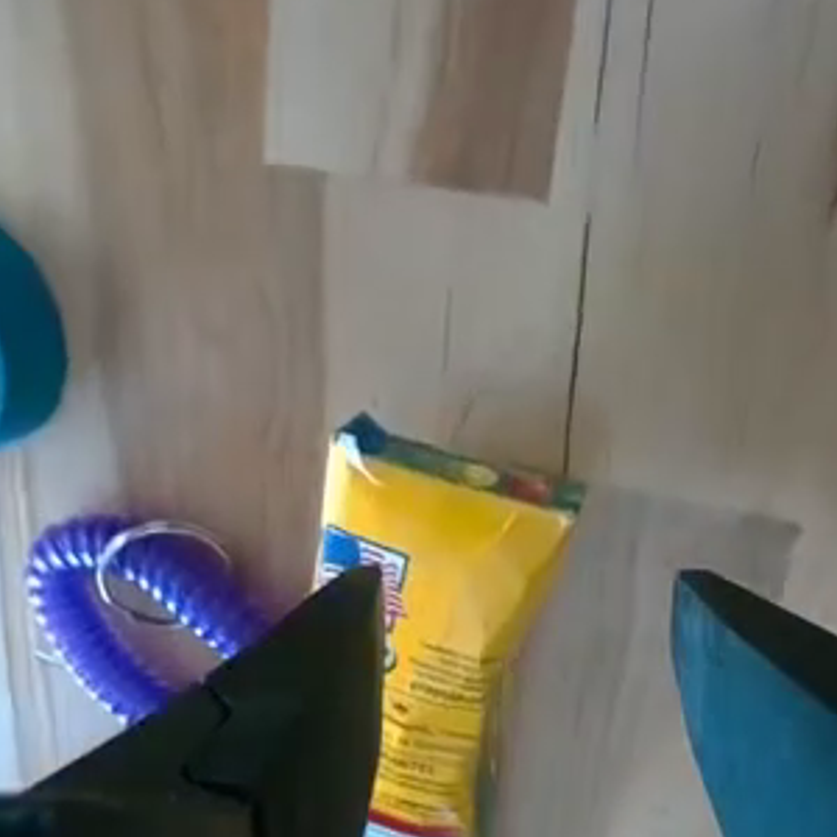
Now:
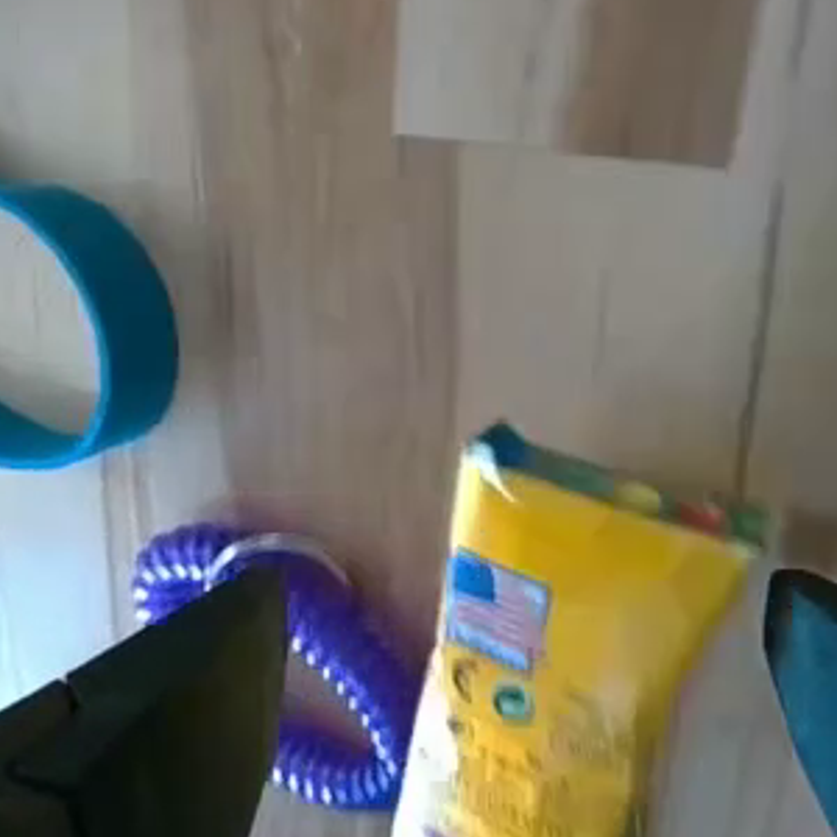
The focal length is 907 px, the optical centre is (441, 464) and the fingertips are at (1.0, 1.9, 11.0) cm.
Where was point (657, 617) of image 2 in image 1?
[497, 577]
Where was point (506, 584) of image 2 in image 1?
[371, 553]
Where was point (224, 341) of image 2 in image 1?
[110, 345]
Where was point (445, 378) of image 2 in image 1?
[313, 375]
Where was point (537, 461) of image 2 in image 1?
[394, 449]
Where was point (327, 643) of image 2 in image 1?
[213, 617]
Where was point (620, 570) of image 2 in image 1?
[466, 538]
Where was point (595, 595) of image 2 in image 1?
[446, 561]
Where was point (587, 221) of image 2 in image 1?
[433, 243]
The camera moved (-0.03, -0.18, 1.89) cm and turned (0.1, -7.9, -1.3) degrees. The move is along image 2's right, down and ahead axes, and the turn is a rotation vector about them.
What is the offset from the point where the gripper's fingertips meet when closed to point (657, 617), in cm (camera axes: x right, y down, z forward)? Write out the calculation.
Match in image 1: (497, 577)
Lens distortion: small
Corrected for the turn = (497, 577) rotated by (-0.1, 7.9, 1.3) degrees = (622, 583)
Disparity in x = 622 - 657 = -35 px
Pixels from centre = 622 - 441 = 181 px
Depth = (focal length · move right - pixels from centre · move ahead) / disparity = (907 · (-0.03) - 181 · 1.89) / (-35) = (-27.21 - 342.09) / (-35) = -369.3 / (-35) = 10.6 cm
Right of the camera = (x - centre x) · depth / focal length = (657 - 441) · 10.6 / 907 = 2.5 cm
Down from the camera = (y - centre y) · depth / focal length = (617 - 464) · 10.6 / 907 = 1.8 cm
Offset = (right, down, depth) - fingertips = (2.5, 1.8, 10.6) - (1.0, 1.9, 11.0) = (1.5, -0.1, -0.4) cm
Between the fingers? yes
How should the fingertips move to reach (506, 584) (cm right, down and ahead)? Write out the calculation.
Match in image 1: (371, 553)
Lens distortion: small
Corrected for the turn = (371, 553) rotated by (-0.1, 7.9, 1.3) degrees = (494, 554)
Disparity in y = 554 - 584 = -30 px
Pixels from centre = 554 - 464 = 90 px
Depth = (focal length · move down - pixels from centre · move ahead) / disparity = (907 · (-0.18) - 90 · 1.89) / (-30) = (-163.26 - 170.1) / (-30) = -333.36 / (-30) = 11.1 cm
Right of the camera = (x - centre x) · depth / focal length = (506 - 441) · 11.1 / 907 = 0.8 cm
Down from the camera = (y - centre y) · depth / focal length = (584 - 464) · 11.1 / 907 = 1.5 cm
Offset = (right, down, depth) - fingertips = (0.8, 1.5, 11.1) - (1.0, 1.9, 11.0) = (-0.2, -0.4, 0.1) cm
Between the fingers? yes
